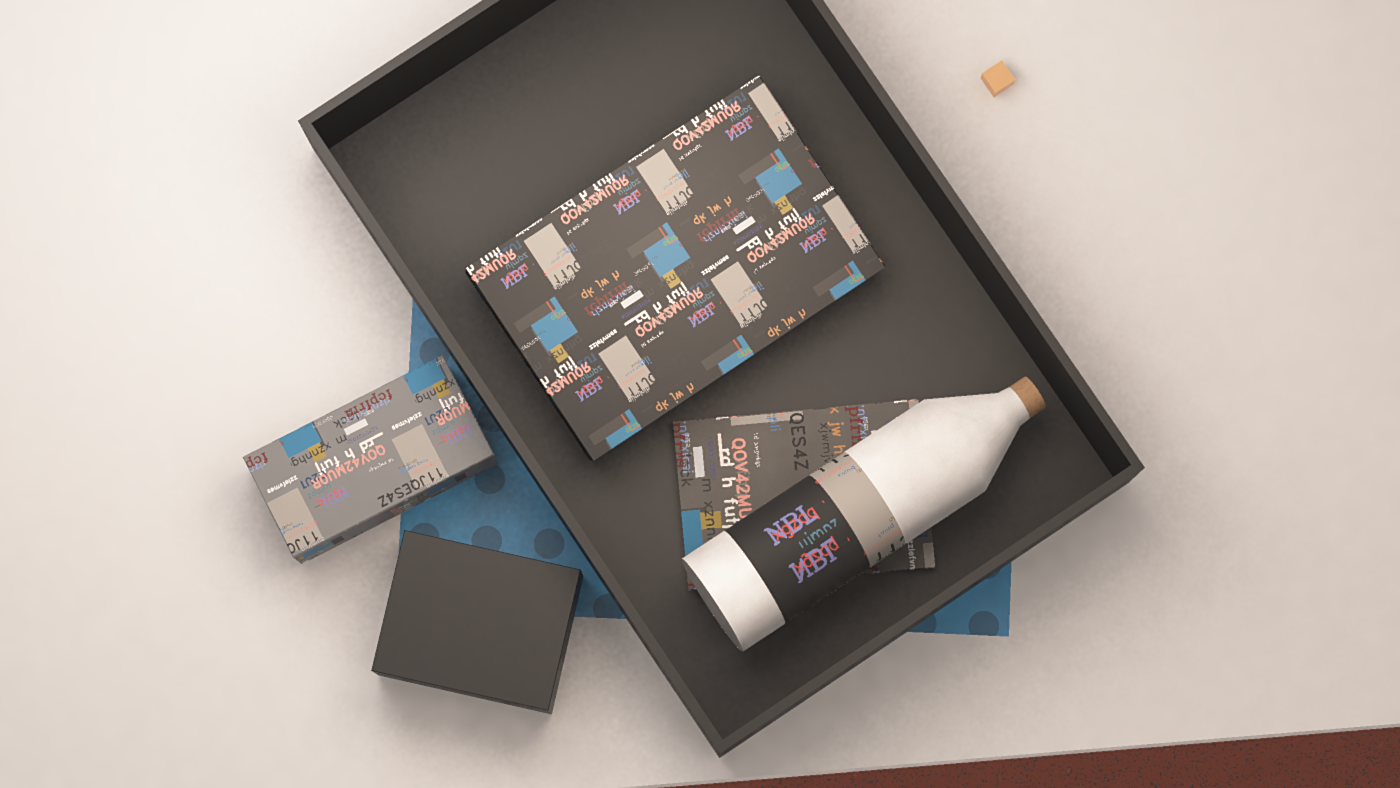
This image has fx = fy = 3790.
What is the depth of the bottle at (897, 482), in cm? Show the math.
Real size ≈ 31.8 cm
Endpoints: (708, 607), (1037, 390)
Apparent size = √((1037 - 708)² + (607 - 390)²) = 394 px
Distance from the camera = focal length · real size / apparent size = 3790 · 31.8 / 394 = 305.9 cm
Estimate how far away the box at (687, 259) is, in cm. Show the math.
Real size ≈ 28.3 cm
Endpoints: (527, 366), (821, 171)
Apparent size = √((821 - 527)² + (366 - 171)²) = 353 px
Distance from the camera = focal length · real size / apparent size = 3790 · 28.3 / 353 = 303.8 cm
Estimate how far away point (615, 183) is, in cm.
303.1
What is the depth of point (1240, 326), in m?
3.10
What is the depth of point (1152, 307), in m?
3.10
